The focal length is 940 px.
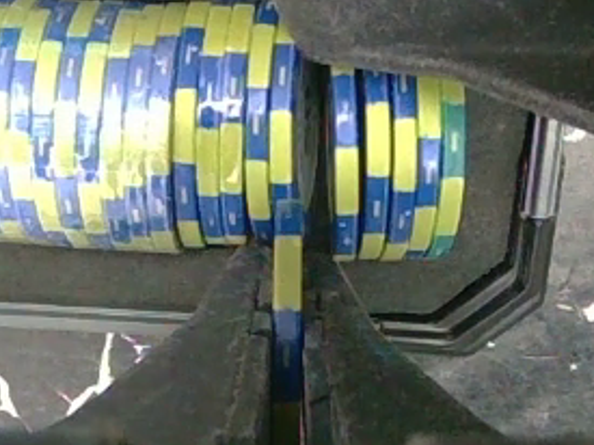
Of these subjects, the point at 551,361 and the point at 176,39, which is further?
the point at 551,361

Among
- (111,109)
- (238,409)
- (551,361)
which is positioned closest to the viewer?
(238,409)

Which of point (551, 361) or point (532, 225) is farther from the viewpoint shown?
point (551, 361)

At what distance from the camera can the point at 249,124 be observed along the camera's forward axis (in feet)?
0.424

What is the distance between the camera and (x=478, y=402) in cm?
22.3

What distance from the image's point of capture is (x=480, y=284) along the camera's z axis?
0.504 ft

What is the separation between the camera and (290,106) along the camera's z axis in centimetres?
12.9

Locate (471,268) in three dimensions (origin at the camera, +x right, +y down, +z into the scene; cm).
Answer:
(2.9, 0.7, 15.4)

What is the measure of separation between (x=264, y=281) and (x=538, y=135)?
49 millimetres

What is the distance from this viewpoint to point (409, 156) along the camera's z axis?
0.129m

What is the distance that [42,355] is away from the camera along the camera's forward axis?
223 millimetres

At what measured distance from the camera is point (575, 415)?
223 mm

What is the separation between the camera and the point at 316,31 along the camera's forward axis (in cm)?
11.7

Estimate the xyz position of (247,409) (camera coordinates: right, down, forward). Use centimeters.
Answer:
(-0.4, 1.7, 8.5)

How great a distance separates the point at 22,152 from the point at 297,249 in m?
0.041

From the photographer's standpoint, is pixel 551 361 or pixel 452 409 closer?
pixel 452 409

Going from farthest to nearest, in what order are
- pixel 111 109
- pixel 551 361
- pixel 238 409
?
1. pixel 551 361
2. pixel 111 109
3. pixel 238 409

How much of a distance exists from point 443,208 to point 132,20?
5.2cm

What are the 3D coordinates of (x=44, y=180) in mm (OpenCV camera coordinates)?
(-36, -6, 133)

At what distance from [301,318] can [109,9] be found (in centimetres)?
5.5

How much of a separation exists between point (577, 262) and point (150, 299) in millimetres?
100

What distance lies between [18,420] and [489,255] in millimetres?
134

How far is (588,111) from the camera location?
3.68 inches
